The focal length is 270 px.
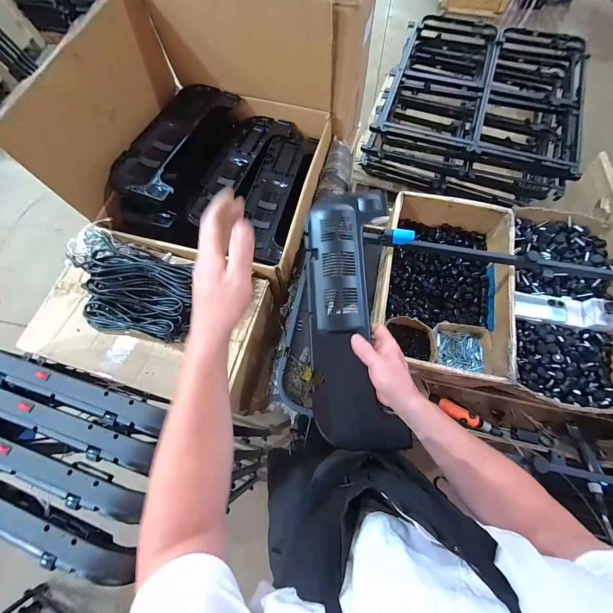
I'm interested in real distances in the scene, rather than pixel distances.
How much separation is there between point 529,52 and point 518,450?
2.561 metres

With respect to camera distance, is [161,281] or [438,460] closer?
[438,460]

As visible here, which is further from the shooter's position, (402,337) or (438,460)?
(402,337)

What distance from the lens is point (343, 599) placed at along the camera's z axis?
0.243 meters

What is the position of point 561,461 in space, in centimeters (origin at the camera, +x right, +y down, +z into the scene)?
(51.8, 31.4, 55.7)

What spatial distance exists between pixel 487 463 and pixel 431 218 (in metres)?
0.758

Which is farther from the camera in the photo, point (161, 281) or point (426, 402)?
point (161, 281)

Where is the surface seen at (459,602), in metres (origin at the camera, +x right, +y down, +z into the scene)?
(0.132, 0.255, 0.237)

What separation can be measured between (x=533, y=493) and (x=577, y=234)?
869 mm

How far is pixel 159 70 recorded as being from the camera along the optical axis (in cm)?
82.9

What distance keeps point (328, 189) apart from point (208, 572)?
0.859 metres

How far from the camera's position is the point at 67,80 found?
59.2 cm

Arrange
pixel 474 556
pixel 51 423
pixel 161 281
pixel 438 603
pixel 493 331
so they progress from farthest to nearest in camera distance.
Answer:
pixel 493 331 > pixel 161 281 > pixel 51 423 > pixel 474 556 > pixel 438 603

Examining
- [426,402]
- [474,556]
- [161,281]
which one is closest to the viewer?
[474,556]

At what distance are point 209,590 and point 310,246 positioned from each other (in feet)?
1.581

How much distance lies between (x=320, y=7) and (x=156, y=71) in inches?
20.20

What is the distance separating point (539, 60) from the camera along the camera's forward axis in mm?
1842

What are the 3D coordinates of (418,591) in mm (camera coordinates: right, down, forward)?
(101, 257, 247)

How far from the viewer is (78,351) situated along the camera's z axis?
660 millimetres

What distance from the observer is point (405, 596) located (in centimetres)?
24.5

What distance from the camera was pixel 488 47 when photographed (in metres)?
1.730

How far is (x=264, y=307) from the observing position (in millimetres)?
713

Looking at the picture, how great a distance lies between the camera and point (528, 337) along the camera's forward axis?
775 millimetres
